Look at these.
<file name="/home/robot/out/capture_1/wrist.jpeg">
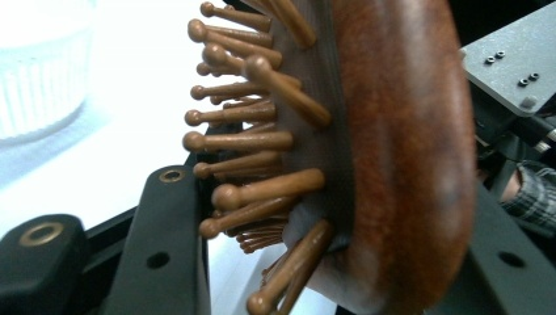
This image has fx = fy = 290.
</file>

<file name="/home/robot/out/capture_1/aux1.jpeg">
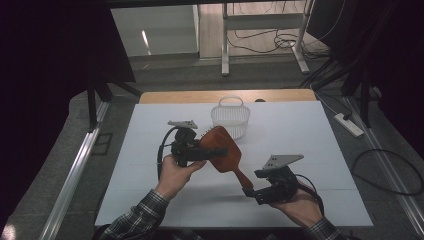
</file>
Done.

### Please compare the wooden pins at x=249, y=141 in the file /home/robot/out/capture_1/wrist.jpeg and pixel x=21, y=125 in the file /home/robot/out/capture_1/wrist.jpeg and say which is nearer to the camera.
The wooden pins at x=249, y=141 in the file /home/robot/out/capture_1/wrist.jpeg.

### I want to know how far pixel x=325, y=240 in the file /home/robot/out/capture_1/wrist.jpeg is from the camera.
70 millimetres.

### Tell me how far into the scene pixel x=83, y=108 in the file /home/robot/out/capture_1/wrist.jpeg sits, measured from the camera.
262 millimetres.

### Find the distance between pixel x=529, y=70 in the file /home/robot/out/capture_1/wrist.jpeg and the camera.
166 millimetres.

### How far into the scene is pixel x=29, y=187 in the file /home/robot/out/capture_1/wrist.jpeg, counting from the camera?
207 millimetres.

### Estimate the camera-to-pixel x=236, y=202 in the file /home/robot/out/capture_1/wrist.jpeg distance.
64 millimetres.

